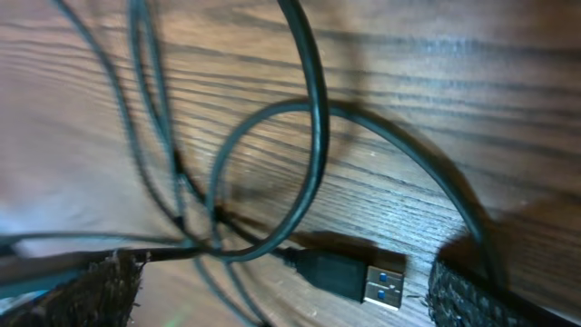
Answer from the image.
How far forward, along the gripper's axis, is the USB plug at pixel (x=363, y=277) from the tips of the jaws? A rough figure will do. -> ~1 cm
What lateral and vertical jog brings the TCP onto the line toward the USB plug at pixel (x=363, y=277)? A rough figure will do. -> 3 cm right, 1 cm down
